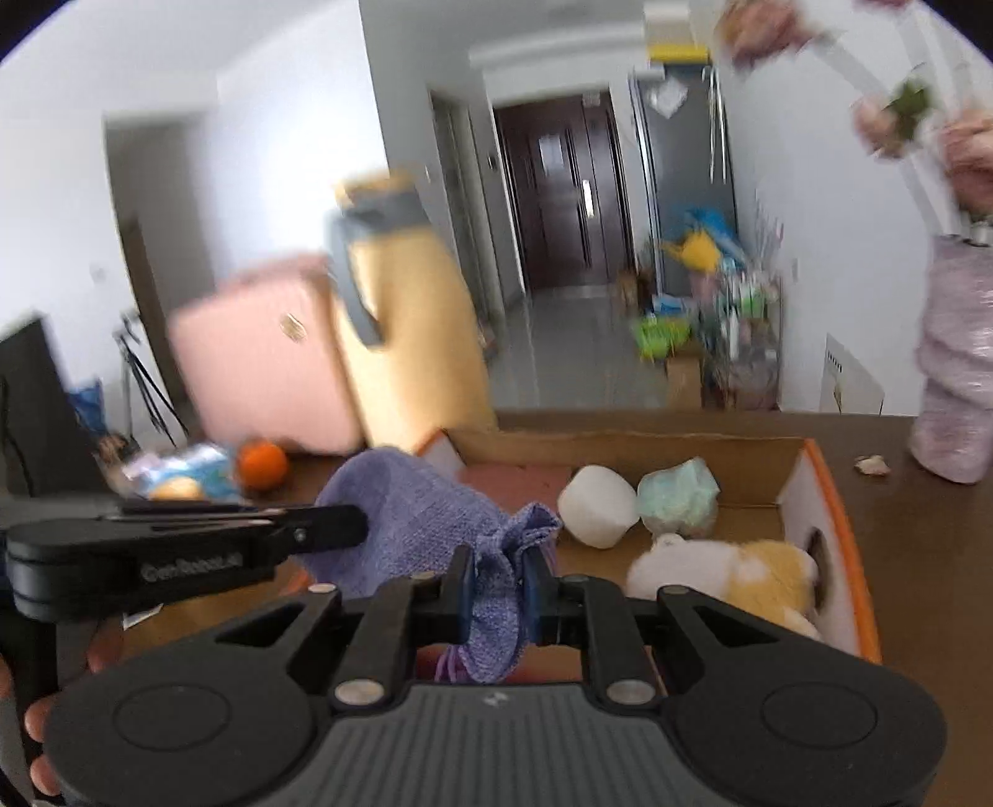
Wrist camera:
1. To grasp the white soft ball, what opening width is needed in centimeters?
About 5.9 centimeters.
2. Where along the depth axis is the box, counting from the camera in centimeters?
About 36.8 centimeters.
3. Tell me the distance from the camera to the white soft ball. [centimeters]
About 33.4 centimeters.
